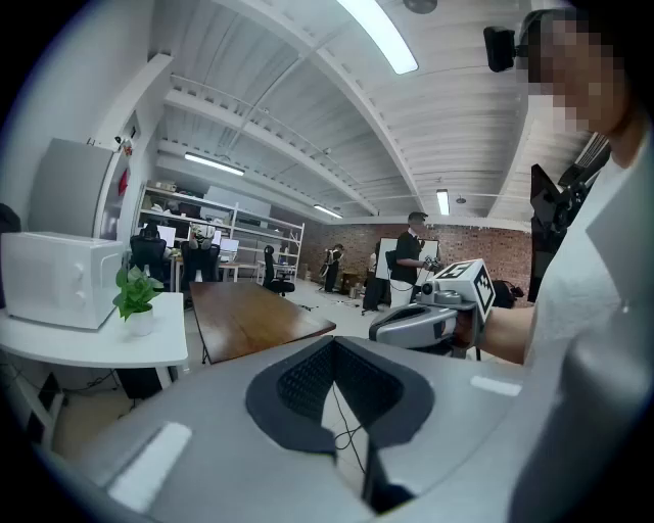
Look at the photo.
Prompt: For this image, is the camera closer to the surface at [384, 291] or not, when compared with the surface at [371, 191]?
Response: No

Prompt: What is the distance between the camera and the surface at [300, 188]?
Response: 4.04 m

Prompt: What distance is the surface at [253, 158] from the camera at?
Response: 2.75 m

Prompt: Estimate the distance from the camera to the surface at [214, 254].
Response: 1.75 m

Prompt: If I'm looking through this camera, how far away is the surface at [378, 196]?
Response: 3.82 m

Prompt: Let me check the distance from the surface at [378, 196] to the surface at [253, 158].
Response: 3.11 m

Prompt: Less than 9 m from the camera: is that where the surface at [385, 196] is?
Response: Yes

